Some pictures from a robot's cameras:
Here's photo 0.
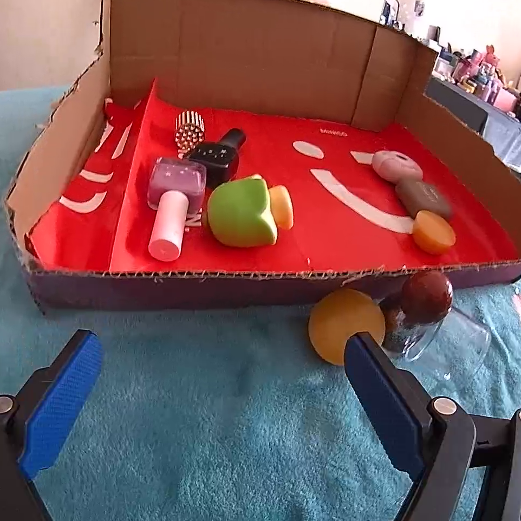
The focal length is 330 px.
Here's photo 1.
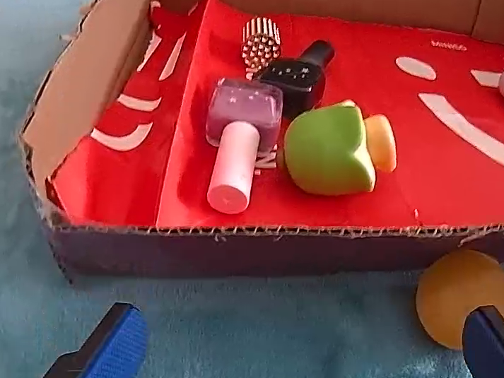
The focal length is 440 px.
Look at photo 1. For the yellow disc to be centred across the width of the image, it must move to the left.
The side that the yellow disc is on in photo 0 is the right.
